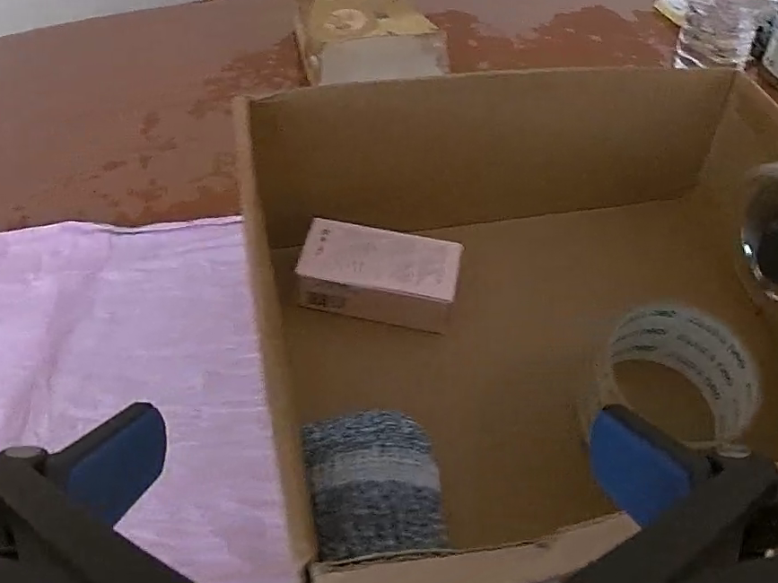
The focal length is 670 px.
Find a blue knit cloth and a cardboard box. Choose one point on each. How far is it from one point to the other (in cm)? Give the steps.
Blue knit cloth: at (374, 481), depth ~ 23.6 cm
Cardboard box: at (354, 270), depth ~ 32.3 cm
Offset across the image ~ 7.6 cm
Depth offset = 32.3 - 23.6 = 8.7 cm
Total distance = sqrt(offset across the image**2 + depth offset**2) = sqrt(7.6**2 + 8.7**2) = 11.6 cm
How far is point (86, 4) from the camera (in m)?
1.016
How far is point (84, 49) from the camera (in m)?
0.520
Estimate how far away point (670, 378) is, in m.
0.317
